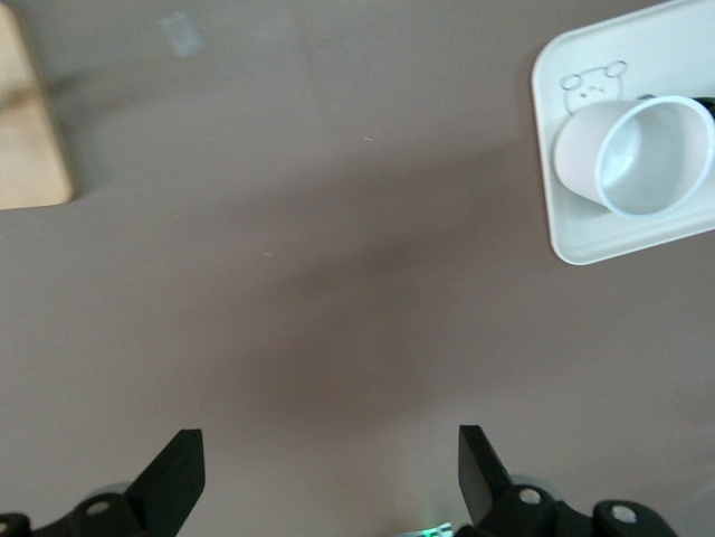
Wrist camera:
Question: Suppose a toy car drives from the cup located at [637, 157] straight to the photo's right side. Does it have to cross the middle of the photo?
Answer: no

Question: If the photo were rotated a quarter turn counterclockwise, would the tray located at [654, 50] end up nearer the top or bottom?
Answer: top

